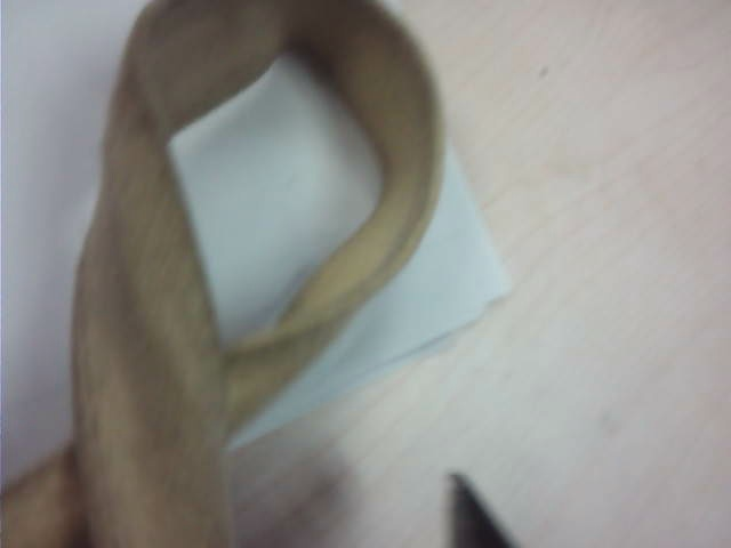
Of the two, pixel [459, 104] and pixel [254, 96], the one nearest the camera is pixel [254, 96].
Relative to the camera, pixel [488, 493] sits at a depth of 13.2 cm.
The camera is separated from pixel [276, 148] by 12.5 cm.
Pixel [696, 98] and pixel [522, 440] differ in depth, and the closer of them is pixel [522, 440].
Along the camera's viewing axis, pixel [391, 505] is 12.2 cm out.
